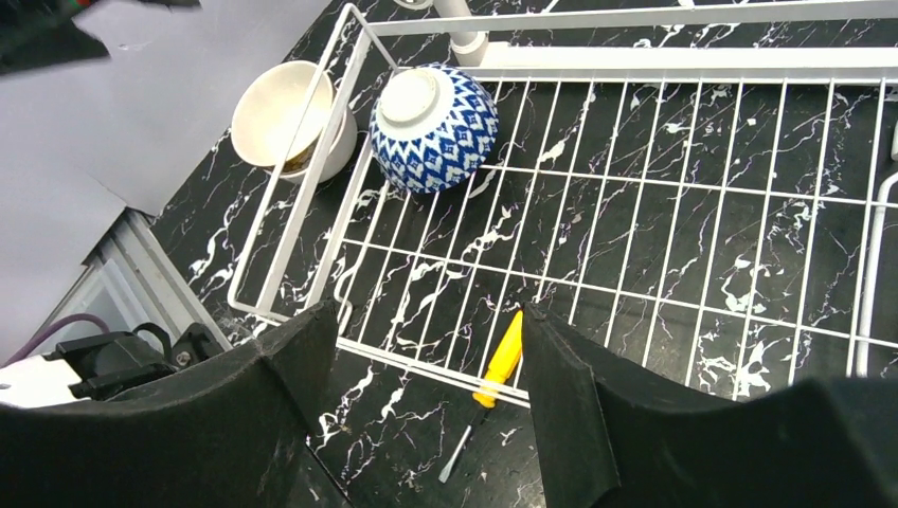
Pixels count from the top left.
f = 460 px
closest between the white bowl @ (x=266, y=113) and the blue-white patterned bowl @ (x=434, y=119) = blue-white patterned bowl
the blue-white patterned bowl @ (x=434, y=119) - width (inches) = 3.8
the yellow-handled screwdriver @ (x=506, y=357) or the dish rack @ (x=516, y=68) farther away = dish rack
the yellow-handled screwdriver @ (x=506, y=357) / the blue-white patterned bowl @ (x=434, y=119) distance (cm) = 19.2
